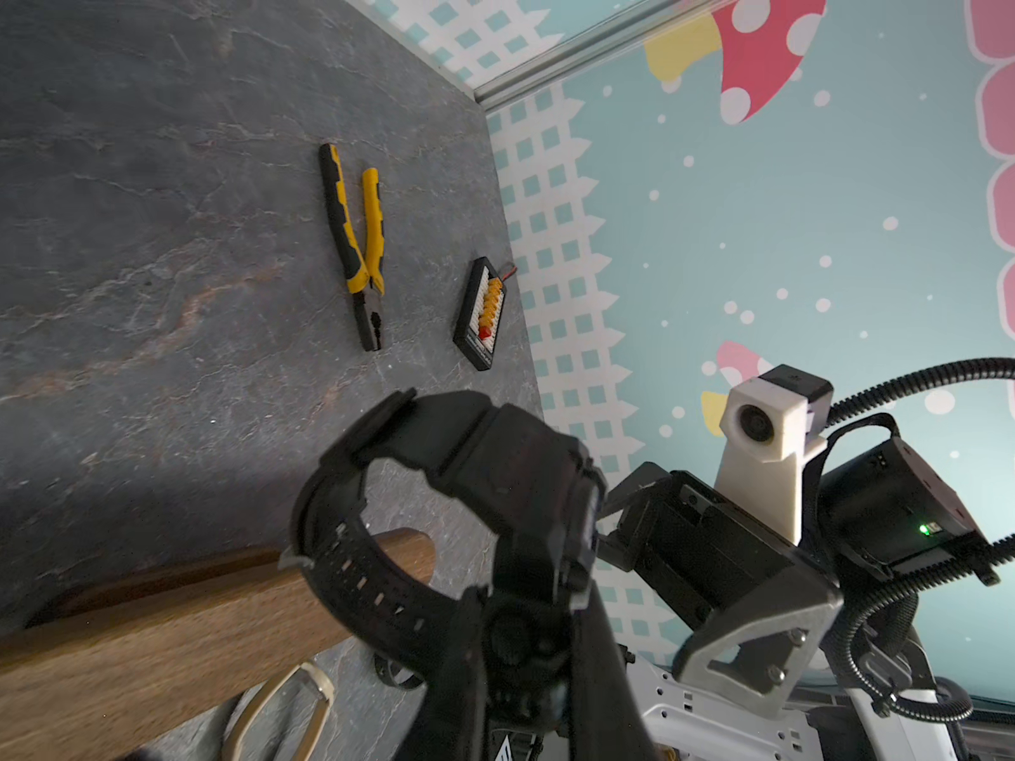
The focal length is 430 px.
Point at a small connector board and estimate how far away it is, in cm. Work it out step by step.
Location: (482, 312)
Edge pixels: (470, 363), (490, 260)
Apparent size = √((490 - 470)² + (363 - 260)²) = 105 px
Actual size ≈ 15.1 cm
Depth = focal length · actual size / apparent size = 430 · 15.1 / 105 = 61.8 cm
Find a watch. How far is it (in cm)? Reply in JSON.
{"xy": [471, 475], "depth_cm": 9.2}
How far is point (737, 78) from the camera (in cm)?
61.2
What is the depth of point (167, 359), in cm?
25.7
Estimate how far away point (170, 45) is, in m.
0.284
